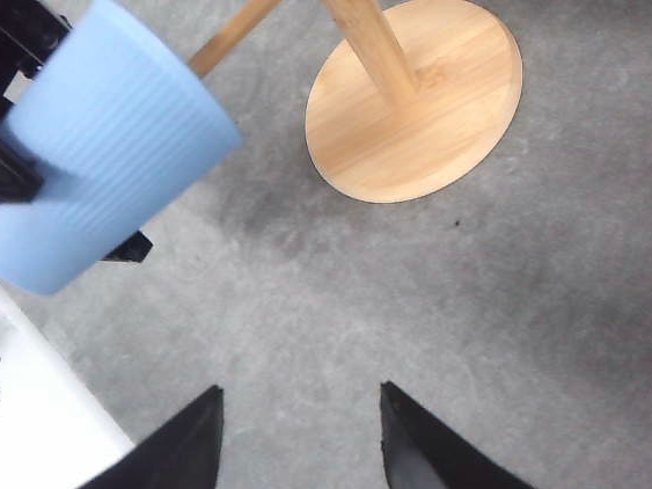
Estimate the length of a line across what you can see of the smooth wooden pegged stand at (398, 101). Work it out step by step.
Actual size ≈ 14.9 cm
Edges: (308, 101), (518, 101)
Apparent size = 518 - 308 = 210 px
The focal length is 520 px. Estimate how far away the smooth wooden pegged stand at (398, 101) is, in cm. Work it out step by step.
Distance from the camera = focal length * actual size / apparent size = 520 * 14.9 / 210 = 36.9 cm
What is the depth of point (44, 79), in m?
0.205
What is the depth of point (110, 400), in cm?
42.4
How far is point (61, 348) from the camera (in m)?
0.471
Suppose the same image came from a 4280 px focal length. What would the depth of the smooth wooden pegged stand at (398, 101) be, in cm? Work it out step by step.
Distance from the camera = focal length * actual size / apparent size = 4280 * 14.9 / 210 = 303.7 cm
